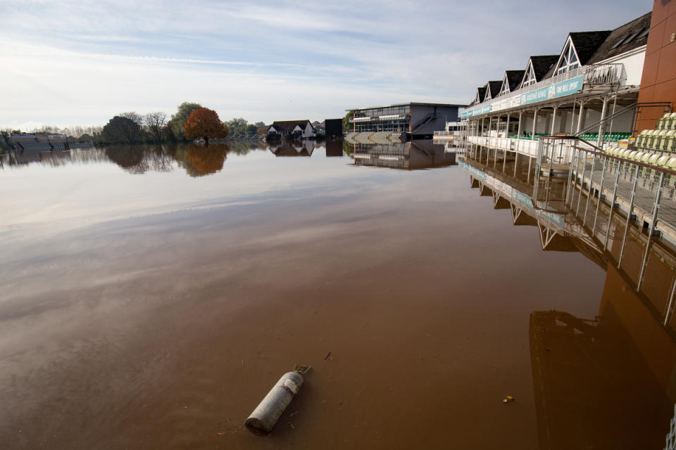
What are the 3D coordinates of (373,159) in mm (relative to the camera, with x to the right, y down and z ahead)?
(3279, -6070, 29828)

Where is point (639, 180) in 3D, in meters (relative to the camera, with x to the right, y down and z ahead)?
(8.80, -1.30, 9.44)

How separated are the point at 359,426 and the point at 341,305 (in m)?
2.25

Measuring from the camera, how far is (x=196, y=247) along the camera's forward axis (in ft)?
27.1

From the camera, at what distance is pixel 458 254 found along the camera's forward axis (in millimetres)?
7266

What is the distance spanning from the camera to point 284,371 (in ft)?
13.2

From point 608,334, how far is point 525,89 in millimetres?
22466

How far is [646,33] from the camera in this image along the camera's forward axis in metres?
17.7

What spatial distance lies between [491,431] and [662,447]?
1464mm

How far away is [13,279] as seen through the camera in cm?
682

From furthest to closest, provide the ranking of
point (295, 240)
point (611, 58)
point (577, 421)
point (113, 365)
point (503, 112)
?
point (503, 112), point (611, 58), point (295, 240), point (113, 365), point (577, 421)

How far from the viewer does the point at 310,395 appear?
3.67 metres

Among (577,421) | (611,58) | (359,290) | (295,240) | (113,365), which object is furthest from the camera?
(611,58)

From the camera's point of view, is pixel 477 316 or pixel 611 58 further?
pixel 611 58

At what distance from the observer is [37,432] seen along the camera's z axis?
336 centimetres

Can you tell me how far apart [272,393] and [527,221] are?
8.92 metres

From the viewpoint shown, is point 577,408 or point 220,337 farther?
point 220,337

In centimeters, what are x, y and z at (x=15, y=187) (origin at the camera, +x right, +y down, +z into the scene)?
(-1973, -230, 1977)

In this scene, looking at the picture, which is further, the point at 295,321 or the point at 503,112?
the point at 503,112

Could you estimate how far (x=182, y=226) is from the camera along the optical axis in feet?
33.4

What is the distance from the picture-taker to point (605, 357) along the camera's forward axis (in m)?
4.05

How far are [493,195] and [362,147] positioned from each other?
119 feet

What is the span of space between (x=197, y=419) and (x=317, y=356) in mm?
1517
